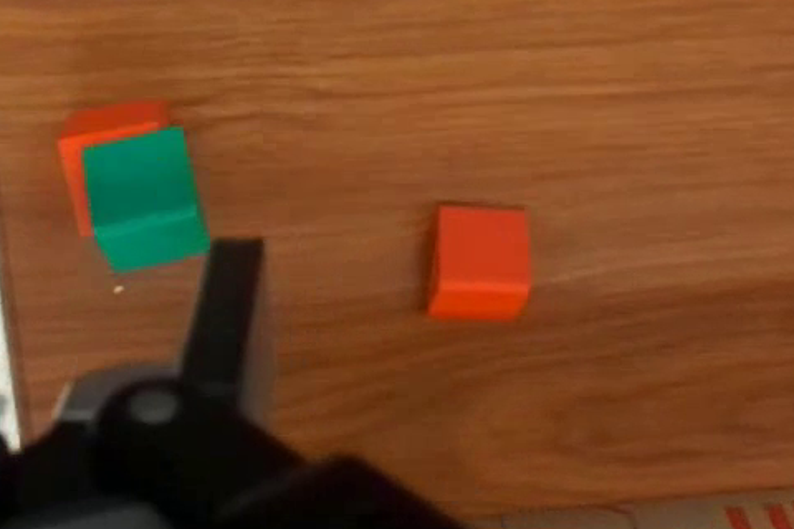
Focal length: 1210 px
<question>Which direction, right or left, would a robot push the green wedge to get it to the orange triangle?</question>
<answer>right</answer>
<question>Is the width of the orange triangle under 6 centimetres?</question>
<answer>yes</answer>
